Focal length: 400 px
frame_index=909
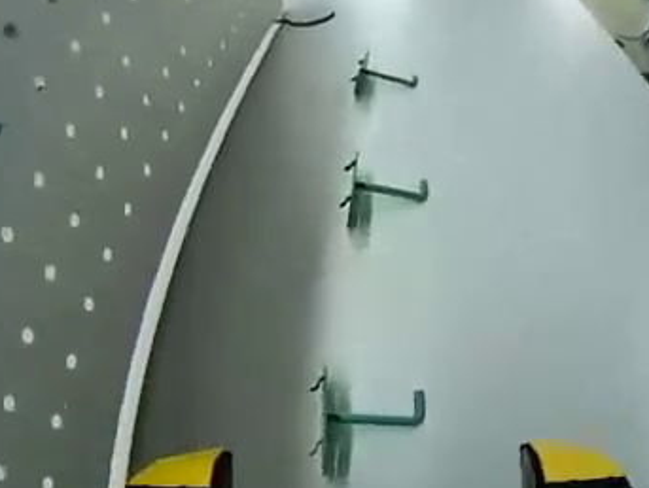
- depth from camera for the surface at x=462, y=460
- Approx. 13.5 cm.
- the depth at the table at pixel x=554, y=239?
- Approx. 18.3 cm.
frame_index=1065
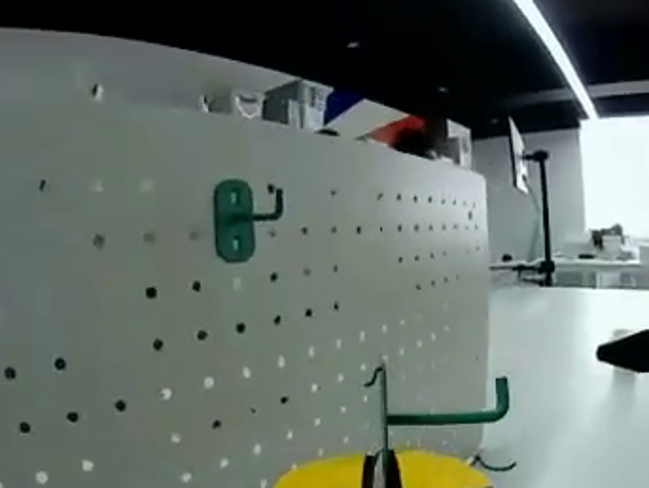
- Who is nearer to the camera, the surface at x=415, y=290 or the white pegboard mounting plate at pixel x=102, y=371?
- The white pegboard mounting plate at pixel x=102, y=371.
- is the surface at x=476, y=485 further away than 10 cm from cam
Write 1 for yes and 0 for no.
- 0
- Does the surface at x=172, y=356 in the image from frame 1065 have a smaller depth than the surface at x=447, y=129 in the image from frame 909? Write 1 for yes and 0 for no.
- 1
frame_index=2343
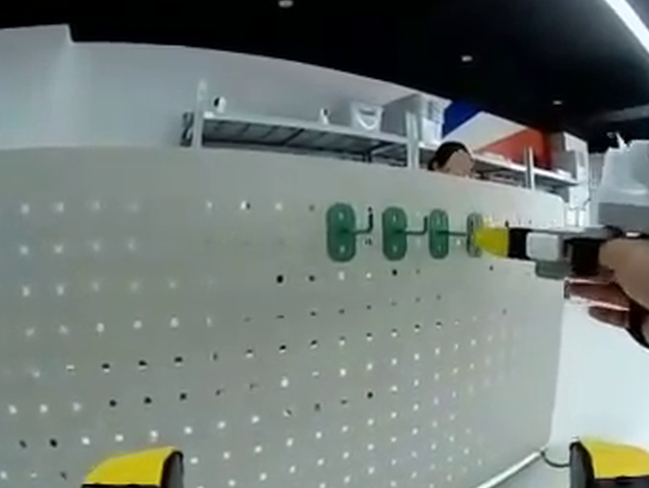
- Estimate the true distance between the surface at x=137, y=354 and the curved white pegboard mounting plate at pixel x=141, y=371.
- Approx. 1.2 cm.
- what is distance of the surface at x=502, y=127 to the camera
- Approx. 430.0 cm.
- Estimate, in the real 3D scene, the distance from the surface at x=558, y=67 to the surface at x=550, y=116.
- Approx. 106.5 cm.
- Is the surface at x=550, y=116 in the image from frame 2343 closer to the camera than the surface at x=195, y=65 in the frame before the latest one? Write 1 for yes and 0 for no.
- 0
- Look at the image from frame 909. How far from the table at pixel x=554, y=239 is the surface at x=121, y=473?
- Approx. 24.6 cm.
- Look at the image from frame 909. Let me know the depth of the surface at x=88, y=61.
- Approx. 13.8 cm.
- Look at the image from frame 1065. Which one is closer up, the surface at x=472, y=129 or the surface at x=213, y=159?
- The surface at x=213, y=159.
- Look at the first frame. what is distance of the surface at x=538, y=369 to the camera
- Approx. 14.9 cm.
